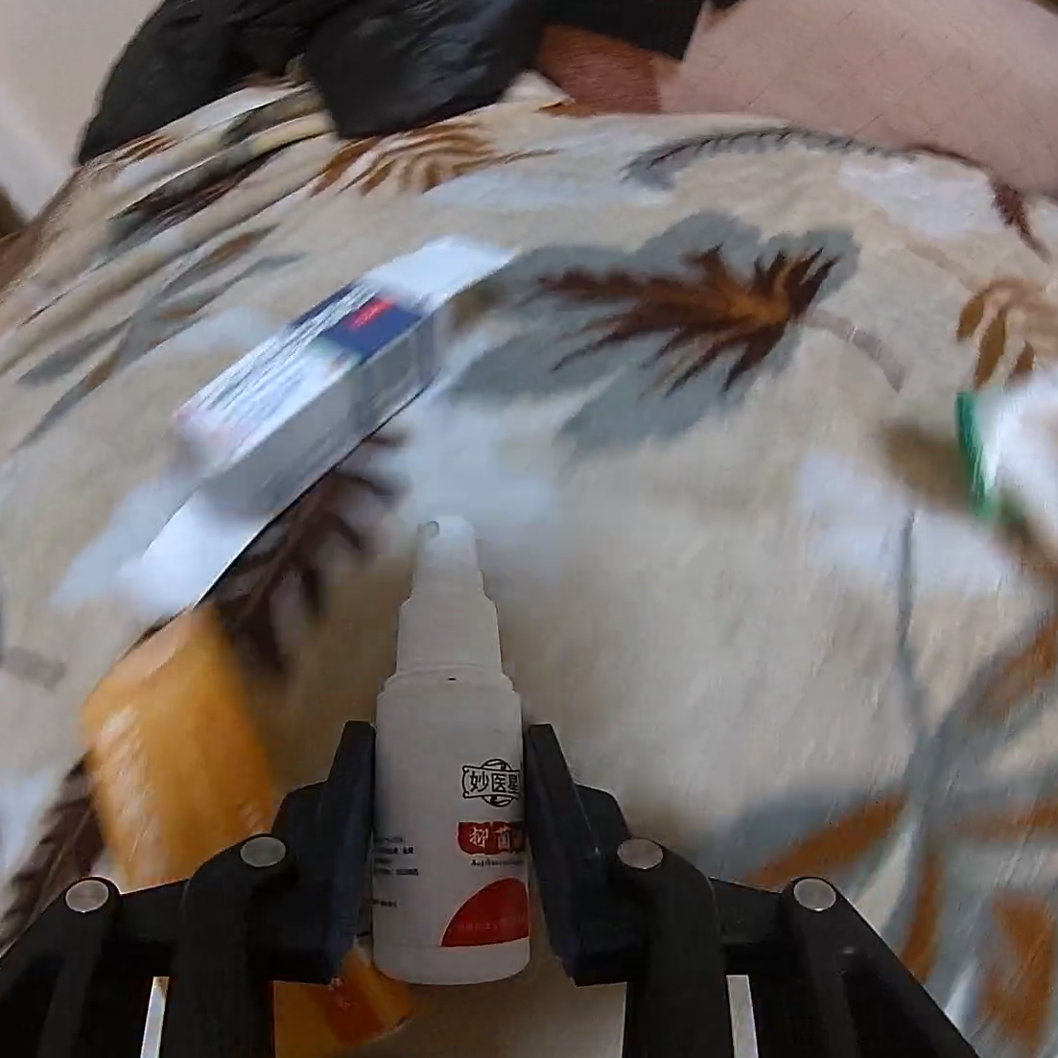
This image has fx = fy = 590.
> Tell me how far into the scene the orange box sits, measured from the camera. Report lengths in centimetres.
11.8 cm.
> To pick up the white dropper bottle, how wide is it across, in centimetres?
2.7 cm.
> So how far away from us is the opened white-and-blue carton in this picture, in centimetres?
14.0 cm.
